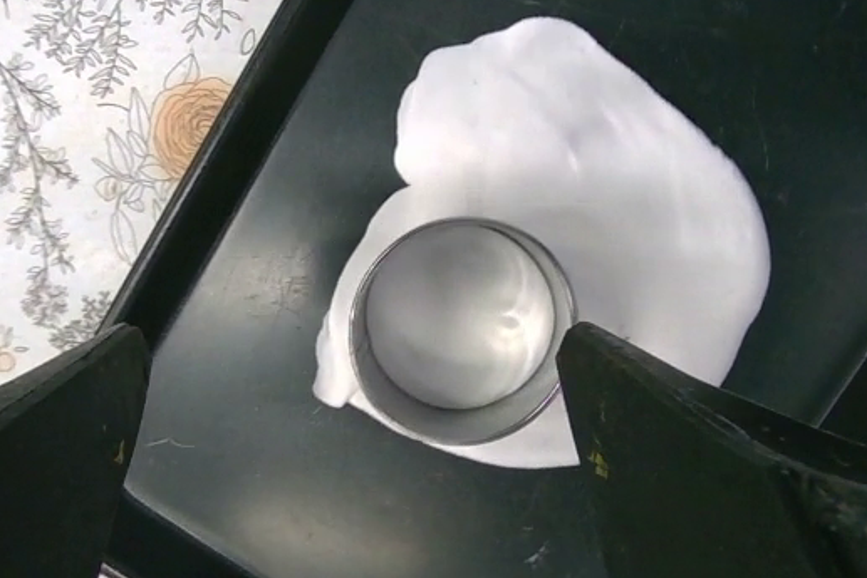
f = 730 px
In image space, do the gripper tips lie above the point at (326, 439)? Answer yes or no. Yes.
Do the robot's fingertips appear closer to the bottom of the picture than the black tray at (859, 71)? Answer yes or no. Yes.
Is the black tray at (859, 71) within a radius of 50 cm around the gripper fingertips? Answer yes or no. Yes.
